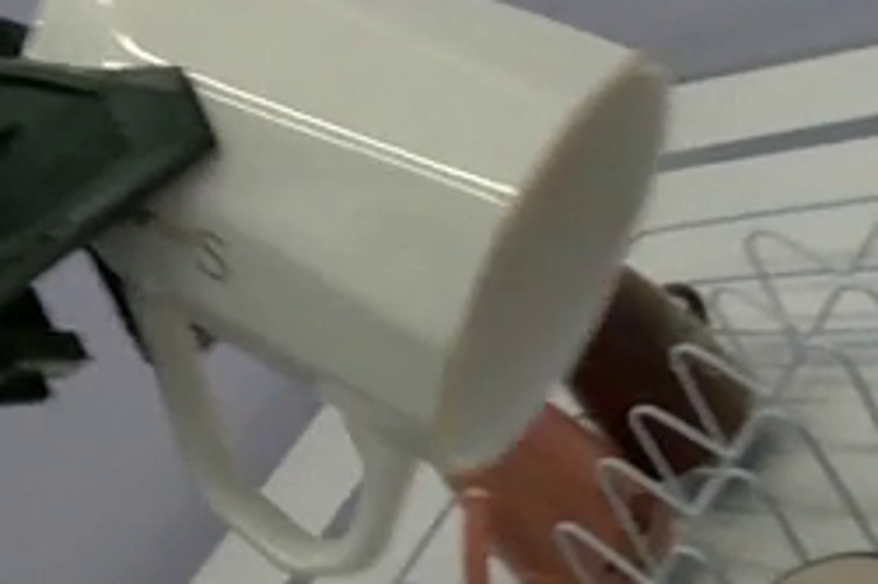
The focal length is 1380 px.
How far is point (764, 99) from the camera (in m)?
0.79
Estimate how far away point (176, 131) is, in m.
0.23
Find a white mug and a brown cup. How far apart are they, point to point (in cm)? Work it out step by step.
White mug: at (404, 229), depth ≈ 21.8 cm
Brown cup: at (620, 375), depth ≈ 54.8 cm
Gap in the image plane ≈ 10.0 cm
Depth gap = 54.8 − 21.8 = 33.0 cm
Total distance = √(gap in the image plane² + depth gap²) = √(10.0² + 33.0²) = 34.5 cm
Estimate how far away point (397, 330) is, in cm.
22.3
